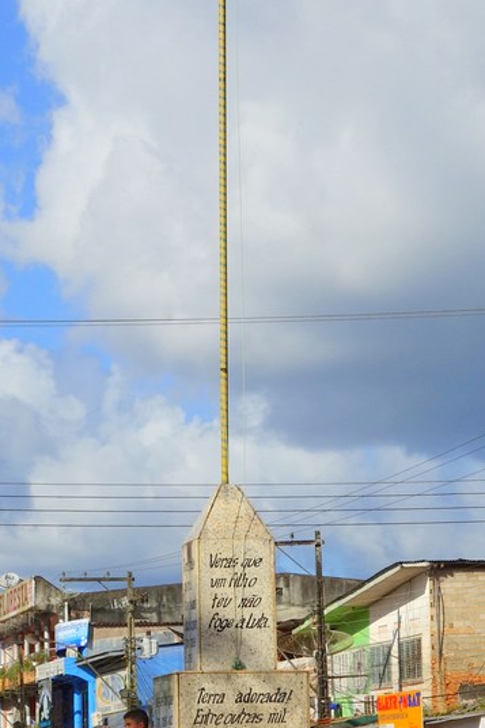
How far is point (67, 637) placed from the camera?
7887 centimetres

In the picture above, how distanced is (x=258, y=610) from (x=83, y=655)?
60.7 meters

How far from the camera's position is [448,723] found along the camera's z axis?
47.4 m

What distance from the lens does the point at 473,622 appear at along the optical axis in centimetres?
5257

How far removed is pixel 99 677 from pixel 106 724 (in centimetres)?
308

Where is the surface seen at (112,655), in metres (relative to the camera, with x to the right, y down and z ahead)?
(-5.01, 11.20, 71.68)

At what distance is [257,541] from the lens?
15518mm

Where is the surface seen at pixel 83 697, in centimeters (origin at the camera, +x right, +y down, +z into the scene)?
(-649, 1363, 7622)

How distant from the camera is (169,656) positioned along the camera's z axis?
6636 cm

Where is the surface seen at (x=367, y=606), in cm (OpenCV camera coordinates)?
(396, 769, 5911)

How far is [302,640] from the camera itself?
212 feet

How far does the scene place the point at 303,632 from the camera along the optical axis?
64.3 meters

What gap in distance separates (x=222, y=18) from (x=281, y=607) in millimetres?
57252

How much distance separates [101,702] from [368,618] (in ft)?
58.1

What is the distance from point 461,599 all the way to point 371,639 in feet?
22.1

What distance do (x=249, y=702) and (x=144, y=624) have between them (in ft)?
215

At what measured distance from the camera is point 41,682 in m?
79.6

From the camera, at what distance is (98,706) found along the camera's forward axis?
241 ft
